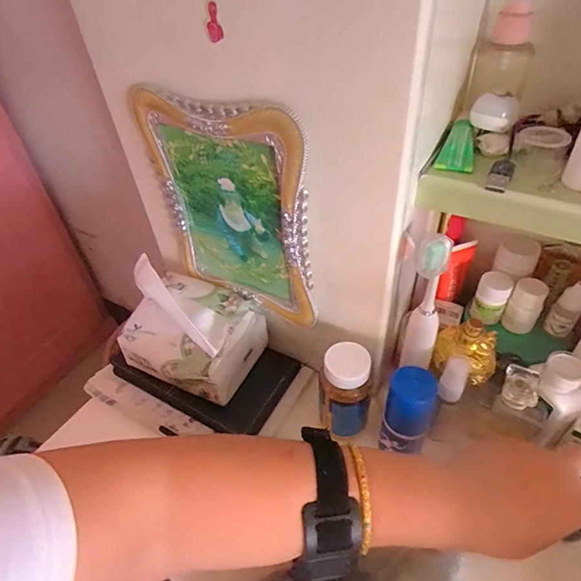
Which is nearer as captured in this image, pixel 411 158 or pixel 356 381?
pixel 411 158

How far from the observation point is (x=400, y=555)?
0.296 metres

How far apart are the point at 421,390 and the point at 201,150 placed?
256mm

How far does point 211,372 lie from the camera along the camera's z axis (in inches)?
14.00

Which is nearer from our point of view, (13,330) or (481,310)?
(481,310)

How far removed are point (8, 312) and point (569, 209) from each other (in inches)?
39.02

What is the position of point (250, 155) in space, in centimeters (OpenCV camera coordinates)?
(-2.9, -9.6, 29.5)

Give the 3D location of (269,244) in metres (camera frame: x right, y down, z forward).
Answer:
(-0.018, -0.039, 0.347)

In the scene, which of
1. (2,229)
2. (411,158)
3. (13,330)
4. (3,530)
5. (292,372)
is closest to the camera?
(3,530)

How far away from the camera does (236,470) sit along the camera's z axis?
253mm

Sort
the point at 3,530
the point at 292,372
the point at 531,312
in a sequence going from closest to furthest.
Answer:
1. the point at 3,530
2. the point at 531,312
3. the point at 292,372

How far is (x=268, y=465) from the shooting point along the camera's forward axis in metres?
0.258

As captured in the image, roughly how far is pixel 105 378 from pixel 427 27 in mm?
426

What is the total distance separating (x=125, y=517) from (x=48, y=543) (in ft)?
0.168

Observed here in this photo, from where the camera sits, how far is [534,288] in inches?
14.58

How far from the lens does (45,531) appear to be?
0.183m

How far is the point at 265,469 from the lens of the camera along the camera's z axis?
0.840 ft

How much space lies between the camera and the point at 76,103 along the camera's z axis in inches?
17.03

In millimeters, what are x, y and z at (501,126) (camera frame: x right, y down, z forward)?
(145, -113, 286)

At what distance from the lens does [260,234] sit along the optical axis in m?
0.344

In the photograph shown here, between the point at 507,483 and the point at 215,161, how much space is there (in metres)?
0.310

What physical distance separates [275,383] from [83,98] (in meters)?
0.357
